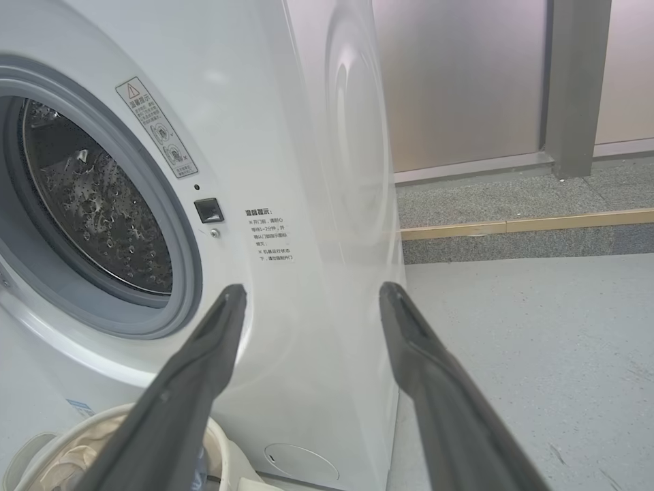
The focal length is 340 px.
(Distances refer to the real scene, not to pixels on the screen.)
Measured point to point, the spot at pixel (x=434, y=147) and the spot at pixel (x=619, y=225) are 21.7 in apart.
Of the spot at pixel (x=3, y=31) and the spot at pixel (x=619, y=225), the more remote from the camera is the spot at pixel (x=619, y=225).
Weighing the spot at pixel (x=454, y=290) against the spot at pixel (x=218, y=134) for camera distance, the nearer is the spot at pixel (x=218, y=134).
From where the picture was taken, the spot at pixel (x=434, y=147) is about 44.8 in away.
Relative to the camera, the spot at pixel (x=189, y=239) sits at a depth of 12.7 in.
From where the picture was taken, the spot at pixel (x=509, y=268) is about 34.8 in away.
